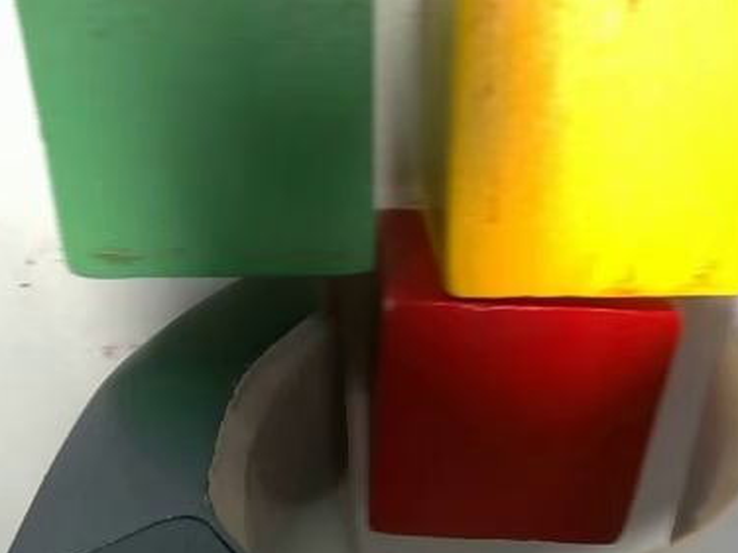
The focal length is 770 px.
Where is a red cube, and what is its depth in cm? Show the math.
Pixel: (516, 406)
Edges: (378, 372), (663, 384)
Span in pixels = sqrt((663 - 378)**2 + (384 - 372)**2) = 285 px
True span ~ 4.1 cm
Depth = focal length * true span / span in pixels = 770 * 4.1 / 285 = 11.1 cm
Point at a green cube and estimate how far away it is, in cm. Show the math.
Pixel: (201, 67)
Edges: (37, 108), (370, 104)
Span in pixels = sqrt((370 - 37)**2 + (108 - 104)**2) = 333 px
True span ~ 3.8 cm
Depth = focal length * true span / span in pixels = 770 * 3.8 / 333 = 8.8 cm
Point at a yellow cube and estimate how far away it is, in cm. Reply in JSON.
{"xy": [611, 91], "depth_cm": 9.0}
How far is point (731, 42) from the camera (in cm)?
8.7
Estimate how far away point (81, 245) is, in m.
0.096
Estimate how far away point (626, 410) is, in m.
0.110
